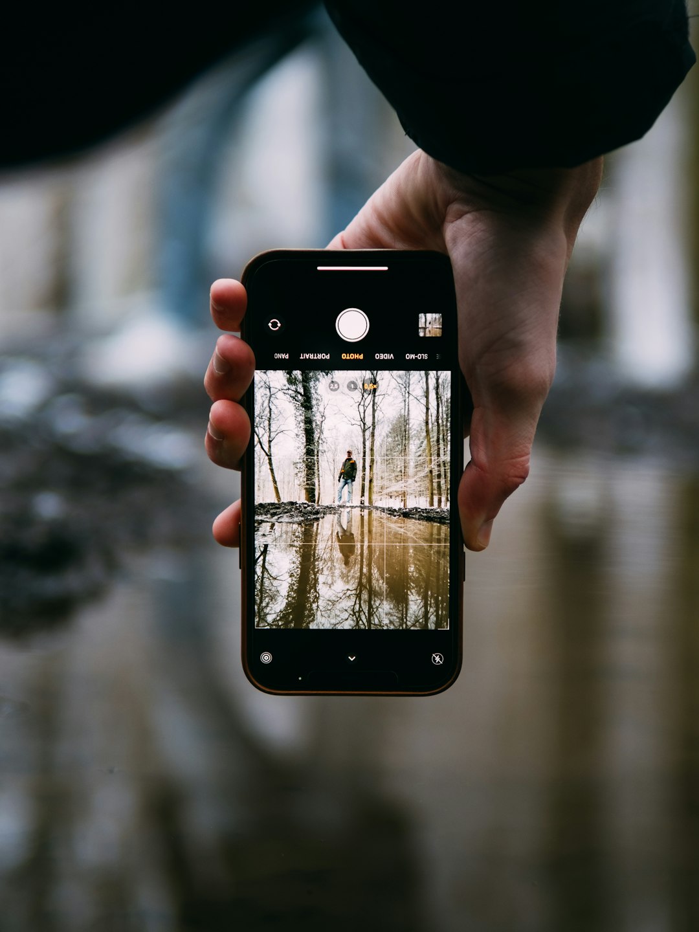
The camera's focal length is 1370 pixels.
Prompt: What's the depth of the smartphone in this frame, in centimeters? Roughly is fine. Spell it out.
Response: forty-six centimetres

Prompt: What's the depth of point column 270, row 305 in this frame, in centimeters? Roughly is fine. Spell it out.
Response: forty-six centimetres

Prompt: What's the depth of point column 422, row 178 in this frame, in centimeters? Roughly is fine. Spell it out.
Response: forty-seven centimetres

Prompt: What's the depth of point column 542, row 74 in this frame, in centimeters? Roughly is fine. Spell it out.
Response: thirty-eight centimetres

Prompt: What's the depth of point column 290, row 529 in this frame, in centimeters? Roughly is fine. Spell it out.
Response: forty-seven centimetres

Prompt: How far is point column 542, row 74 away from the smartphone at column 353, row 474, in centimeters? Roughly is fine. Spell it out.
Response: fifteen centimetres

Prompt: Estimate how far point column 290, row 529 lies from point column 422, row 178 in the physical scene. Answer in centimeters. Roughly is fine. Spell it out.
Response: thirteen centimetres

